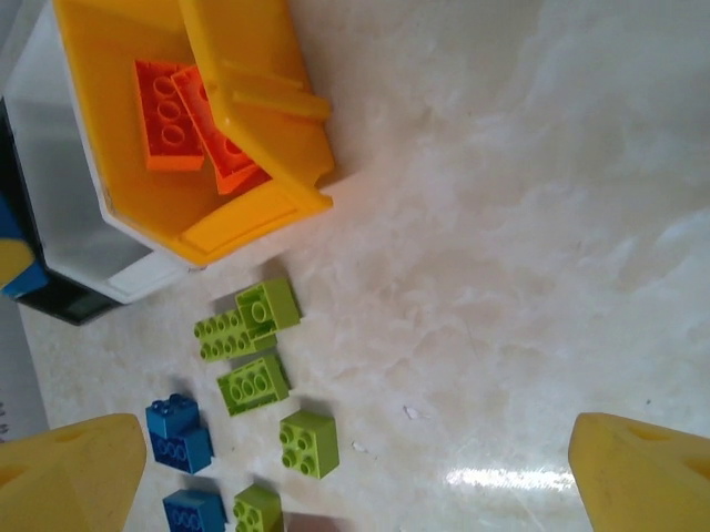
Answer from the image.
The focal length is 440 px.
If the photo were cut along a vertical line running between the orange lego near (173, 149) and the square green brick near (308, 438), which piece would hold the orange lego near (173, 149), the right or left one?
left

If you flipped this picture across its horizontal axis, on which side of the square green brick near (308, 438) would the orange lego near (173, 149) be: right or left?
left

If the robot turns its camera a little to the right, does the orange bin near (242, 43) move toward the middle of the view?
no

